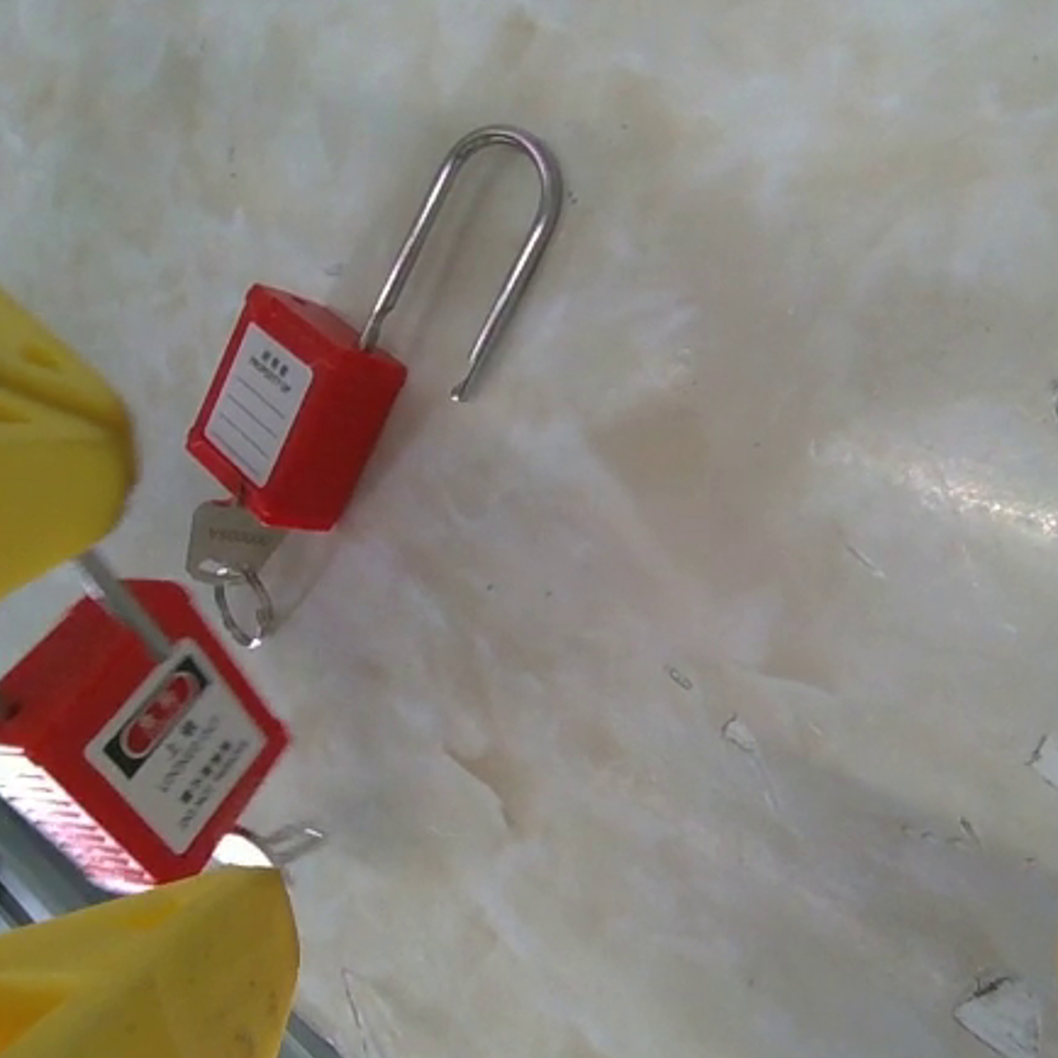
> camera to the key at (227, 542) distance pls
The depth is 23.6 centimetres.
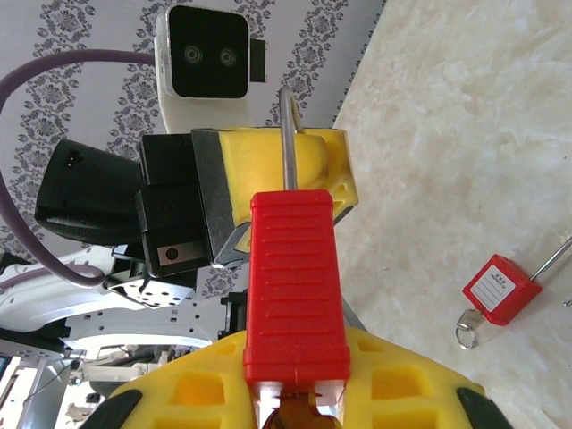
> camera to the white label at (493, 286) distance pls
The depth is 28.8 centimetres.
